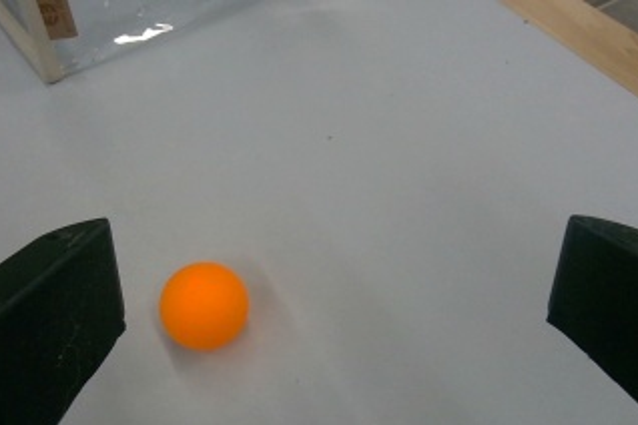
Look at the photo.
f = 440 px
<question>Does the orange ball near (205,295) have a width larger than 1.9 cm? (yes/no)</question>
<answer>yes</answer>
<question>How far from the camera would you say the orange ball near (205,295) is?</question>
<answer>18.7 cm</answer>
